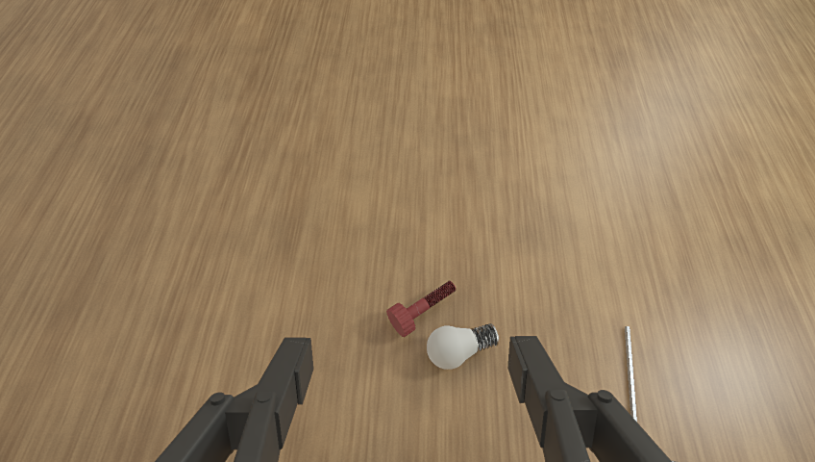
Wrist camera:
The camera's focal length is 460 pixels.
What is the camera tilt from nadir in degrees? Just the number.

32

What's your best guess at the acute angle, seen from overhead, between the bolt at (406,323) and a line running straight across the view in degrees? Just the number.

36

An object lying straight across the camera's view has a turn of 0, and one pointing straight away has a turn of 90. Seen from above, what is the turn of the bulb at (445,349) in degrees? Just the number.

17

